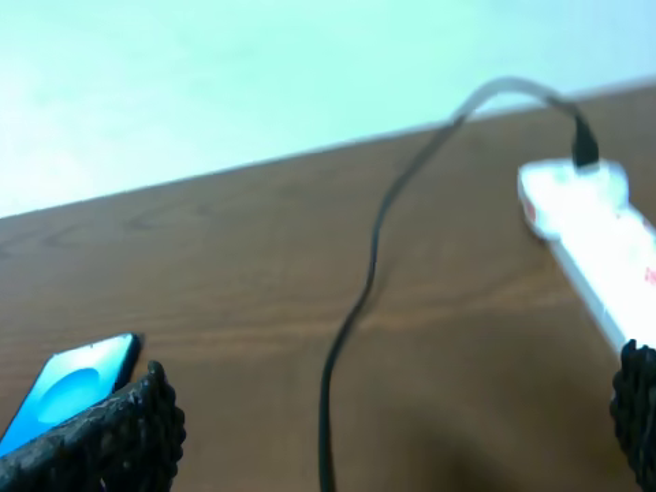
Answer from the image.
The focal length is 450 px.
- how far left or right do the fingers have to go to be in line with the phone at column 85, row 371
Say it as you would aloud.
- Nine inches left.
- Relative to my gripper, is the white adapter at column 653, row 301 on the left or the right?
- Right.
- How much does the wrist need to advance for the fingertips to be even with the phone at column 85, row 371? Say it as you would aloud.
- Seven inches.
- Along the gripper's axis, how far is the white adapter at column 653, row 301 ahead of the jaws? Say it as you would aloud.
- Six inches.
